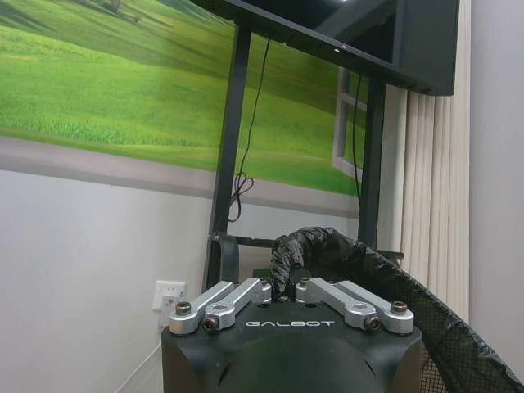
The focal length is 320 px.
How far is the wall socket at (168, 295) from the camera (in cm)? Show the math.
Physical span ≈ 8.2 cm
Endpoints: (154, 295), (183, 295)
Span in pixels = 183 − 154 = 29 px
Distance from the camera = focal length × physical span / span in pixels = 320 × 8.2 / 29 = 90.5 cm
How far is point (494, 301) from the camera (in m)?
1.137
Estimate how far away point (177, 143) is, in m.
0.970
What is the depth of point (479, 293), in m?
1.187
